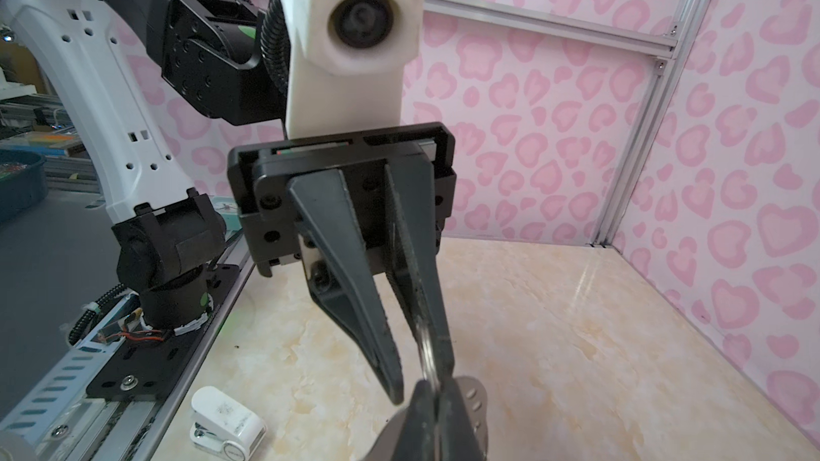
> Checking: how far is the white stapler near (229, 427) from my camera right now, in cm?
28.9 cm
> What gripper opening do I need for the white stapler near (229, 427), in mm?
62 mm
